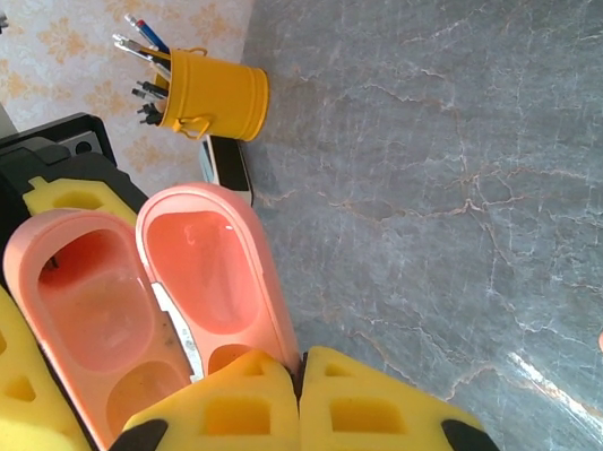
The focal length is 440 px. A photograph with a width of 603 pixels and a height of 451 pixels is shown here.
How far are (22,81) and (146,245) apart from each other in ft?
2.074

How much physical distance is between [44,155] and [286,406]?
4.22 inches

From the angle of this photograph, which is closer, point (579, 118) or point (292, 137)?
point (579, 118)

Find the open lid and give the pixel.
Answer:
(209, 277)

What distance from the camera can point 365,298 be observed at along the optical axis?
34.9cm

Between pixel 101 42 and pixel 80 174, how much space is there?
1.846ft

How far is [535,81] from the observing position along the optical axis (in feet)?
0.761

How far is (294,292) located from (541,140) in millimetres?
277

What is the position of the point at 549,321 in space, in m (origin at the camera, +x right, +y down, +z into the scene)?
(0.125, 0.048, 0.223)

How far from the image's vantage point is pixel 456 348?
27.2cm

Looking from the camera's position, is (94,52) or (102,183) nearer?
(102,183)

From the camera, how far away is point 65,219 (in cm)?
8.6

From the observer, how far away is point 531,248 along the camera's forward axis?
0.232 metres

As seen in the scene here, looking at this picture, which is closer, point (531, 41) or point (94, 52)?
point (531, 41)

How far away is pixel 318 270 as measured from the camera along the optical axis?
409mm

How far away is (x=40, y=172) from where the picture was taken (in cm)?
12.5

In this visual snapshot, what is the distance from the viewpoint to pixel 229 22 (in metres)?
0.650

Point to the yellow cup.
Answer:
(209, 95)

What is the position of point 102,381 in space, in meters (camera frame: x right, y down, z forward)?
(-0.039, 0.030, 0.087)
